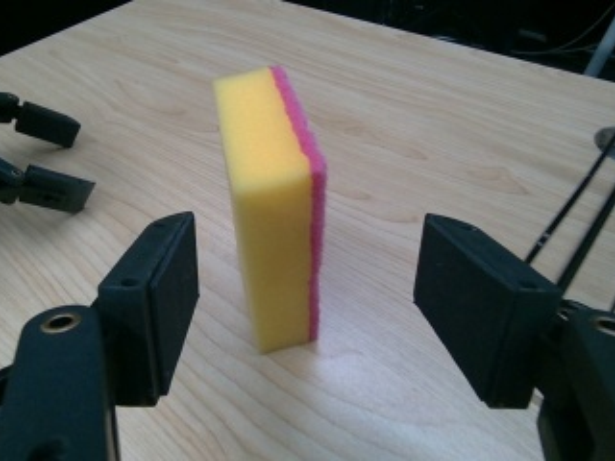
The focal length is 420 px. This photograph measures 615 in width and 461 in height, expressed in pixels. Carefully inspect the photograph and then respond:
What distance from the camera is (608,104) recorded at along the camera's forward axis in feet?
1.123

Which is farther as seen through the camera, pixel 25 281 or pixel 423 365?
pixel 25 281

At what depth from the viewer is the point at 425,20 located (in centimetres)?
161.8

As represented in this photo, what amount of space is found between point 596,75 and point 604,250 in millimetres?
1457

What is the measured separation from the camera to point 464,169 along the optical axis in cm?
29.1

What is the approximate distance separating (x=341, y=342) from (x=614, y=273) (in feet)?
0.499

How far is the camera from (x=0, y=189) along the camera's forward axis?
21.7 centimetres

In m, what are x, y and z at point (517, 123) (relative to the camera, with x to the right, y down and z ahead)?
(0.157, -0.080, 0.327)

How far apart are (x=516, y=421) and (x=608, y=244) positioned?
126mm

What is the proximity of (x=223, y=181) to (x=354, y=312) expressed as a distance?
13.2 centimetres

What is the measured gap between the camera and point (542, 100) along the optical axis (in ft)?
1.140

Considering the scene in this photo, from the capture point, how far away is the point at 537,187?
279 mm

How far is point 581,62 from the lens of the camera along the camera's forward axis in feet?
5.342

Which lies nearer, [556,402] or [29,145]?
[556,402]

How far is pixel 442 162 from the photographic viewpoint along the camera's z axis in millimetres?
297

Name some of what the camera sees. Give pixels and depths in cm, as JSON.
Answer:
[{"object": "sponge", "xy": [271, 206], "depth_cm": 13.0}]

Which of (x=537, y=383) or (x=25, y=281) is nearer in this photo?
(x=537, y=383)

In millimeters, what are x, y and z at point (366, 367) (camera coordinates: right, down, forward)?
(27, 64, 197)
